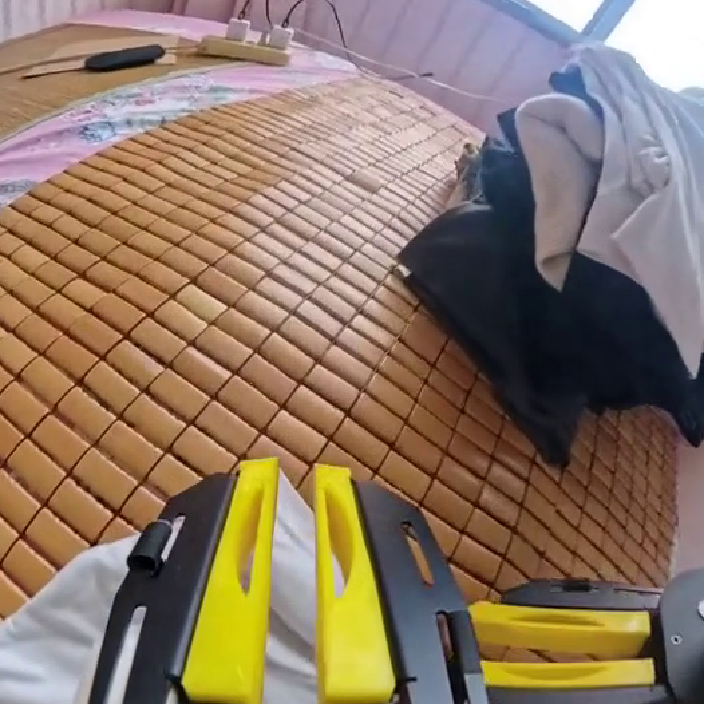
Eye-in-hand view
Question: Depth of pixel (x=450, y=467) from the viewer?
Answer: 11.3 inches

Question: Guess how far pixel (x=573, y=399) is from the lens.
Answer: 13.0 inches

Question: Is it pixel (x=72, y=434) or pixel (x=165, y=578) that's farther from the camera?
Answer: pixel (x=72, y=434)

